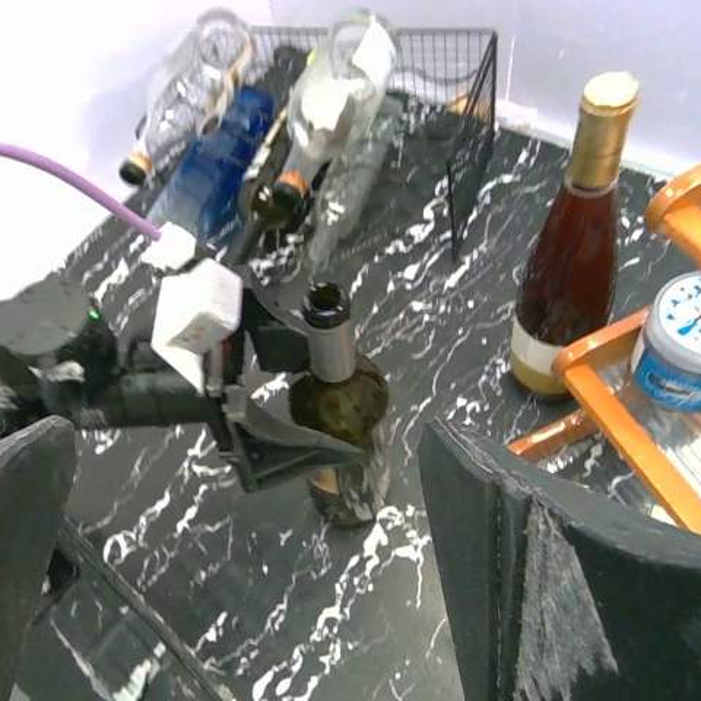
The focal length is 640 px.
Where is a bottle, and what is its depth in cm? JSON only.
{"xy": [565, 291], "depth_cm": 47.6}
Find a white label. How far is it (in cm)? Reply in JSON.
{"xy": [536, 354], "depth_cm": 54.0}
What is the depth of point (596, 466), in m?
0.561
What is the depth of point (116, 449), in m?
0.693
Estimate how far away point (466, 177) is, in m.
0.764
